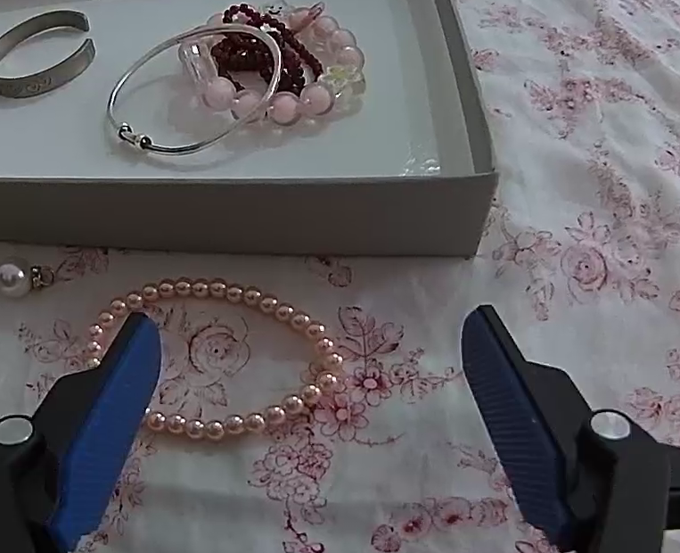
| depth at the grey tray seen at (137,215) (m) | 0.150 |
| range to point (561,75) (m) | 0.222 |
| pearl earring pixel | (14,279) |
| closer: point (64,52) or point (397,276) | point (397,276) |
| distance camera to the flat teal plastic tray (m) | not in frame |
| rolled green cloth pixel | rolled green cloth not visible |
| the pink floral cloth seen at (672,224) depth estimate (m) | 0.172 |
